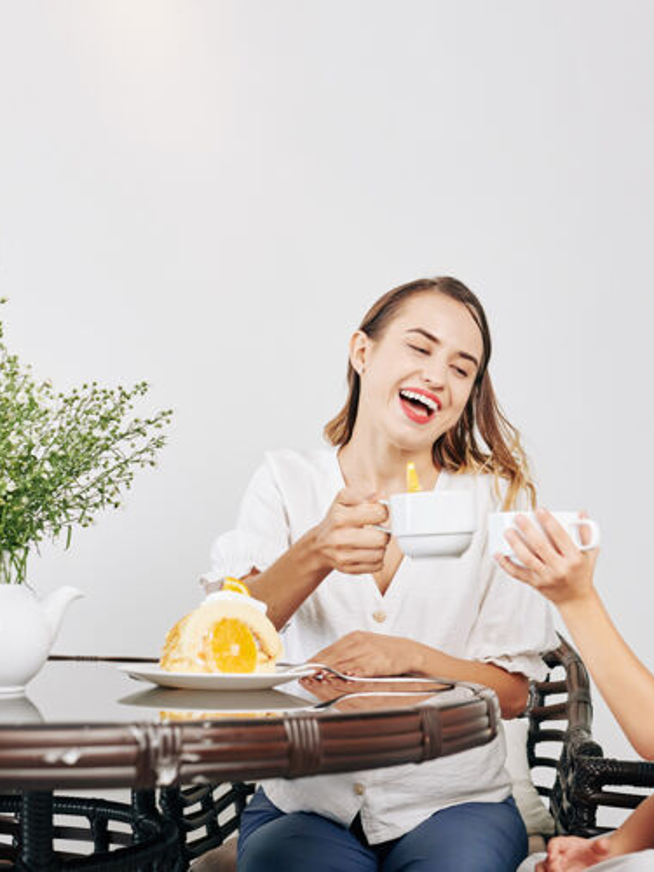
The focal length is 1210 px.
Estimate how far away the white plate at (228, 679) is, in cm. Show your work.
Opposite edges: (121, 670), (314, 671)
True span ≈ 19.1 cm
Span in pixels = sqrt((314 - 121)^2 + (671 - 670)^2) = 193 px
Distance from the camera = focal length * true span / span in pixels = 1210 * 19.1 / 193 = 119.7 cm
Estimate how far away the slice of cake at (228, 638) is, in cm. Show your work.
Opposite edges: (164, 648), (282, 648)
True span ≈ 12.1 cm
Span in pixels = 282 - 164 = 118 px
Distance from the camera = focal length * true span / span in pixels = 1210 * 12.1 / 118 = 124.1 cm
